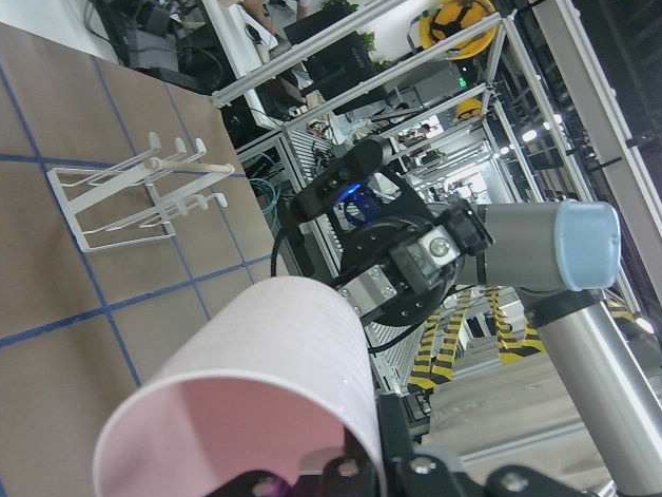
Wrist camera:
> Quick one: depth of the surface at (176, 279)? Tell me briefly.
The surface at (176, 279) sits 908 mm from the camera.
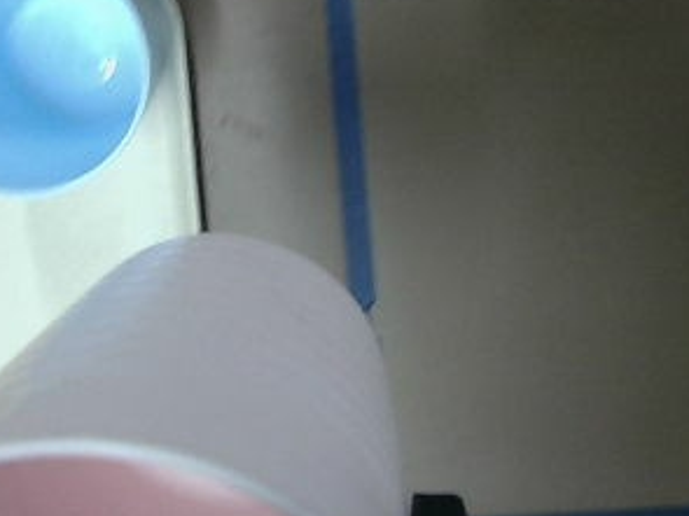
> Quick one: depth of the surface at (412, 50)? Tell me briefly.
The surface at (412, 50) sits 352 mm from the camera.
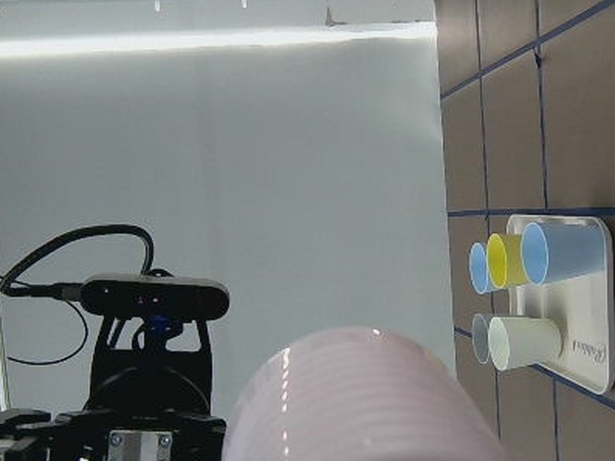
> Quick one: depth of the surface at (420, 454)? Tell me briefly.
The surface at (420, 454) sits 116 mm from the camera.
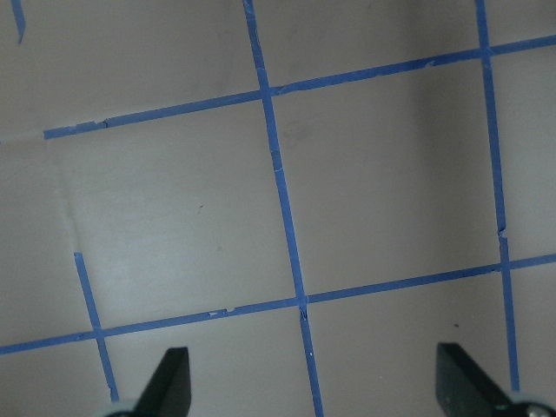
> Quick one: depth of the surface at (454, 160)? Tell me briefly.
The surface at (454, 160) sits 448 mm from the camera.
